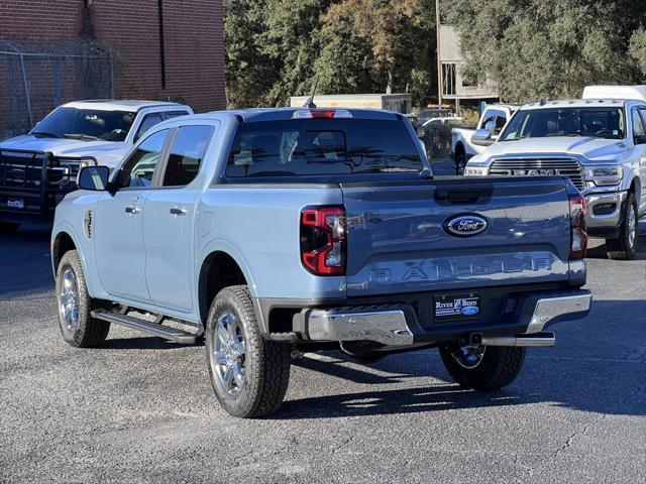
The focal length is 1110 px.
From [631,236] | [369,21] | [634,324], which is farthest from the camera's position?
[369,21]

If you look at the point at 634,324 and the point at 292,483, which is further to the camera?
the point at 634,324

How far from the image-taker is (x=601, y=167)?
14.3 m

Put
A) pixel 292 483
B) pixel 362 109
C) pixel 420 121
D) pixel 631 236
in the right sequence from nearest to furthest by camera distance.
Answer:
pixel 292 483, pixel 362 109, pixel 631 236, pixel 420 121

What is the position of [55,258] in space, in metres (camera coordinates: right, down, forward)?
(-2.33, 0.15, 9.64)

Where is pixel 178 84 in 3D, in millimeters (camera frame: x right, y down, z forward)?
(-4193, -4572, 32031)

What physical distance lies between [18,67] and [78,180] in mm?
17984

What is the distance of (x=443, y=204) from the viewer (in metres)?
6.47

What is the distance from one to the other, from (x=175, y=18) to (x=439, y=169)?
8918 mm

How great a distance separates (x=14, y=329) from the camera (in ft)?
32.7

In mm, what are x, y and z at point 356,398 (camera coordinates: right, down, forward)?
(228, 1058, 7457)

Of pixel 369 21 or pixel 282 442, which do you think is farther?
pixel 369 21

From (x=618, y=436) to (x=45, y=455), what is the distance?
333 cm

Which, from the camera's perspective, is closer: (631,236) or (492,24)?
(631,236)

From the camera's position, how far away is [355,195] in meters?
6.18

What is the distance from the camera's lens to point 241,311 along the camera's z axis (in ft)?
22.0

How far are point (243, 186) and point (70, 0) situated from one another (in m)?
22.4

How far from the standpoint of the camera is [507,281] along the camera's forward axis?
6.71 meters

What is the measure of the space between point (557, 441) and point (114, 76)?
23.9 meters

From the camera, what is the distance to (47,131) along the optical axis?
17547mm

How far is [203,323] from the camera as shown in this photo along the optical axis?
740 centimetres

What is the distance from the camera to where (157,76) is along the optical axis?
31062mm

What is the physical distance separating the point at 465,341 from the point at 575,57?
133ft
